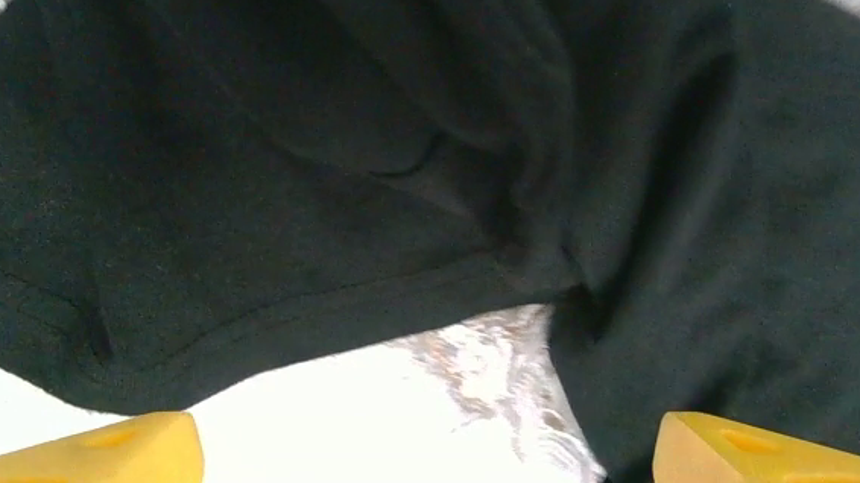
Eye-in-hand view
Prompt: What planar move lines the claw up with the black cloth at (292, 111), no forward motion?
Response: 3.0 cm to the left / 3.7 cm up

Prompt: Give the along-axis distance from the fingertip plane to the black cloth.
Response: ~6.0 cm

